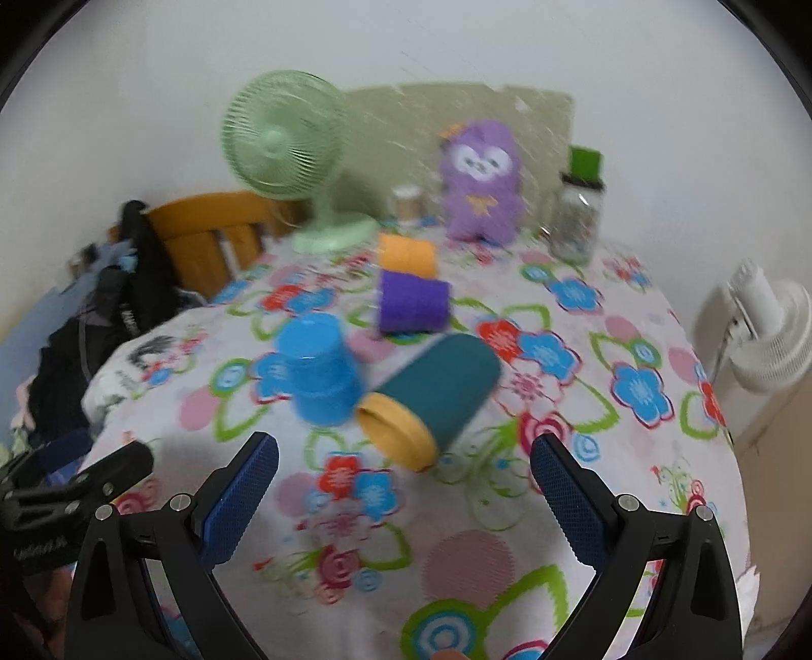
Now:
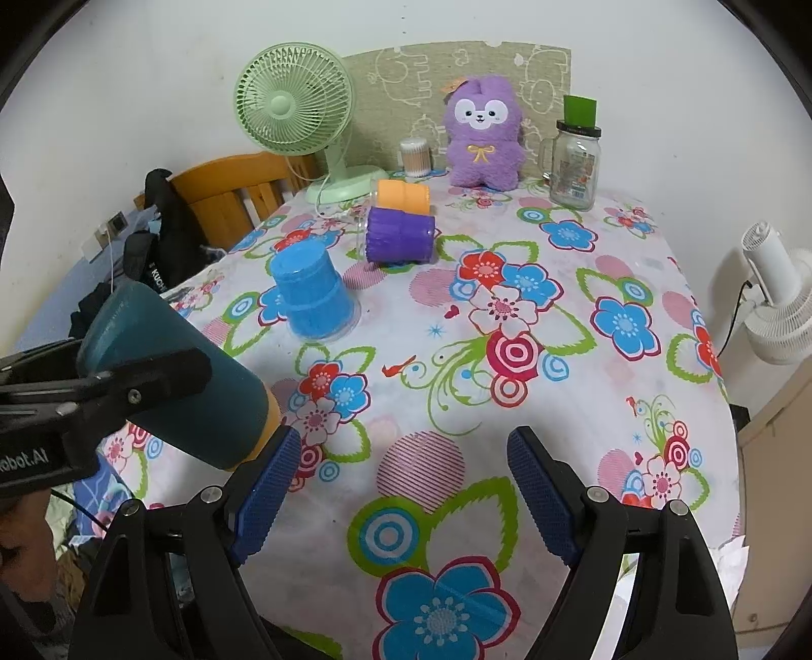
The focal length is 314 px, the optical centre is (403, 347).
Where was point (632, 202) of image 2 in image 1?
[624, 251]
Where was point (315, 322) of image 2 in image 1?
[329, 409]
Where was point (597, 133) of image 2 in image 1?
[600, 187]
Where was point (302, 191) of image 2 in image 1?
[287, 238]
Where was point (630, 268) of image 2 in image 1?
[636, 328]
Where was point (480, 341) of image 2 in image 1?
[510, 426]
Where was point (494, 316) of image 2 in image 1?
[519, 395]
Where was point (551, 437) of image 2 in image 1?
hidden
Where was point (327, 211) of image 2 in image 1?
[317, 264]
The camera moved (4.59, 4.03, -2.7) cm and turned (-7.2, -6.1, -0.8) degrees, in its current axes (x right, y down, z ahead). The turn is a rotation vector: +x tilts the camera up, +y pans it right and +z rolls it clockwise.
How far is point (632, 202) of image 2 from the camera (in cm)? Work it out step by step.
Match in image 1: (624, 251)
Lens distortion: too large to triangulate
Estimated depth ~ 42.5 cm
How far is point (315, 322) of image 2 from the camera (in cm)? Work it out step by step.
Match in image 1: (329, 409)
Lens distortion: small
Without the rotation = (329, 409) rotated by (7.2, 6.1, 0.8) degrees = (364, 367)
Parallax in x = 364 - 315 = 49 px
Pixels from centre = 364 - 403 = -39 px
Depth = (focal length * move right - pixels from centre * move ahead) / parallax = (314 * 4.59 - (-39) * (-2.7)) / 49 = (1441.26 - 105.3) / 49 = 1335.96 / 49 = 27.3 cm
